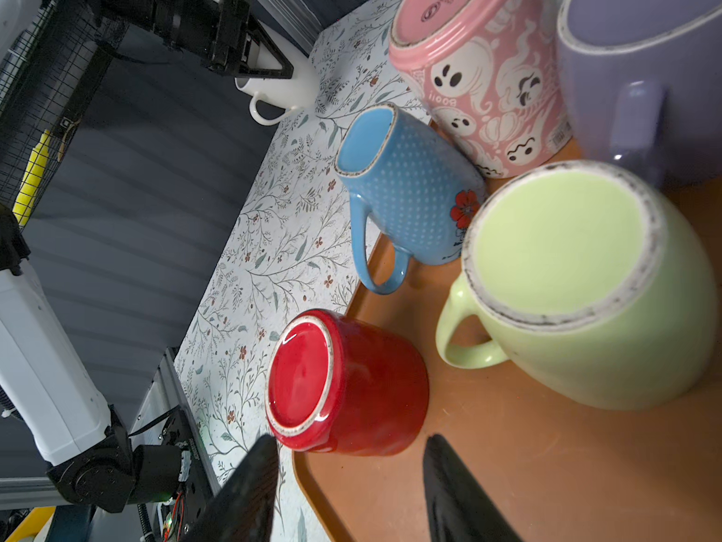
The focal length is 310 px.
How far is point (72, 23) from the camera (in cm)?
48.2
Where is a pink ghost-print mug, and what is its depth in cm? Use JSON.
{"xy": [471, 51], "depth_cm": 16.0}
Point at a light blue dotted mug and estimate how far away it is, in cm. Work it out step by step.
Location: (415, 184)
Endpoints: (361, 113), (440, 264)
Span in pixels = √((440 - 361)² + (264 - 113)²) = 170 px
True span ≈ 11.8 cm
Depth = focal length · true span / span in pixels = 310 · 11.8 / 170 = 21.5 cm
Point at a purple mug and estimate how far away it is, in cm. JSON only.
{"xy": [681, 76], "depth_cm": 12.0}
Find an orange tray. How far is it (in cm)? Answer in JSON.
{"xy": [688, 478], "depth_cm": 13.2}
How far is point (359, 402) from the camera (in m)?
0.18
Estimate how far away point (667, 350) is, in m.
0.10
